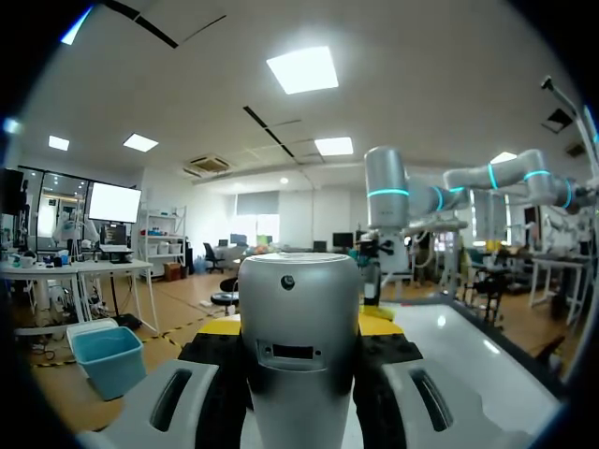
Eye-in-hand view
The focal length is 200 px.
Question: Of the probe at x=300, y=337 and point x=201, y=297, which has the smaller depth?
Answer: The probe at x=300, y=337

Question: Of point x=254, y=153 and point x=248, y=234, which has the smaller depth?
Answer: Point x=254, y=153

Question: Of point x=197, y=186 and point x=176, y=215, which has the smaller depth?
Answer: Point x=176, y=215

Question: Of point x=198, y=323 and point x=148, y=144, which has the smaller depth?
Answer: Point x=198, y=323

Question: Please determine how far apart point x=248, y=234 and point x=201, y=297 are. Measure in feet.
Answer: 8.9ft

